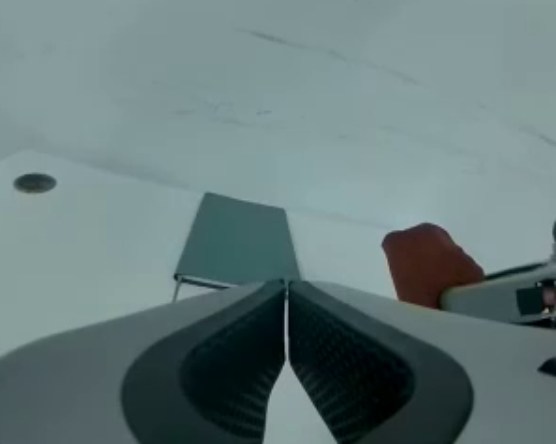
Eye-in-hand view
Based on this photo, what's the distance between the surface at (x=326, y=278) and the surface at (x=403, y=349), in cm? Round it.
36 cm.

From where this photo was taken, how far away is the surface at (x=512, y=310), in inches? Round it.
7 in.

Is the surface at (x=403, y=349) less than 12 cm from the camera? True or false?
True.

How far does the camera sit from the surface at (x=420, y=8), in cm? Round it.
40 cm.

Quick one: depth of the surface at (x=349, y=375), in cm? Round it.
8 cm.

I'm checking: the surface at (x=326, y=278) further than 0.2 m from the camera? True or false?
True.

